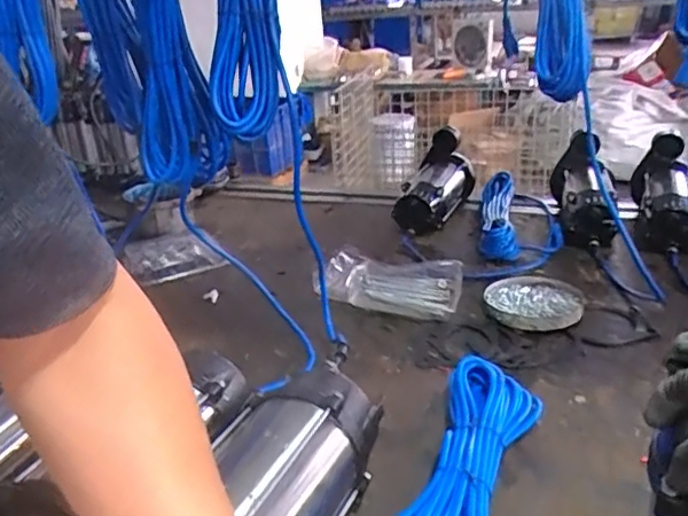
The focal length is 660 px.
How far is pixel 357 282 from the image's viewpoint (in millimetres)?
1046

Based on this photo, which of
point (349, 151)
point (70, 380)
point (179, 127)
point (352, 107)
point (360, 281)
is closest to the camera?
point (70, 380)

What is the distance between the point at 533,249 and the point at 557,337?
0.285 metres

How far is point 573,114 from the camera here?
2.609 meters

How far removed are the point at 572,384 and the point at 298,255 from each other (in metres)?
0.574

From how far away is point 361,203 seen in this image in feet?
4.649

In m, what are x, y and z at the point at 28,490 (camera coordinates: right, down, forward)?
(-0.252, 0.185, 0.524)

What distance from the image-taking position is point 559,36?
87.9 centimetres

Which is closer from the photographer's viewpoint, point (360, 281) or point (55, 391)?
point (55, 391)

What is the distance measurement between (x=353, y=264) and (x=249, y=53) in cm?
48.3

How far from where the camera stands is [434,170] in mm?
1312

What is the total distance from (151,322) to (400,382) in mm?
494

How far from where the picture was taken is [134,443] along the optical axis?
37.2 cm

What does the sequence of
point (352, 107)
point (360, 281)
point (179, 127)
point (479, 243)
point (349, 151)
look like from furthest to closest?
point (349, 151) > point (352, 107) > point (479, 243) > point (360, 281) > point (179, 127)

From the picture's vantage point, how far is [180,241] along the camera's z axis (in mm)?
1283

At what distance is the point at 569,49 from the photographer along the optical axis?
0.870m

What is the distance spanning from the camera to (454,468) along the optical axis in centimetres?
62.3

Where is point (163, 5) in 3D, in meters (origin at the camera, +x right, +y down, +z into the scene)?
(-0.193, -0.270, 0.700)

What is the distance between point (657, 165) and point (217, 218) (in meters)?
0.857

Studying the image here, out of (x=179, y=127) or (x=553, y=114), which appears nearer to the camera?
(x=179, y=127)

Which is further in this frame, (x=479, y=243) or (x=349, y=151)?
(x=349, y=151)

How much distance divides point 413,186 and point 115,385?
0.978m

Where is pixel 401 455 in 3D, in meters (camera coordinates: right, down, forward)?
(0.064, 0.218, 0.725)
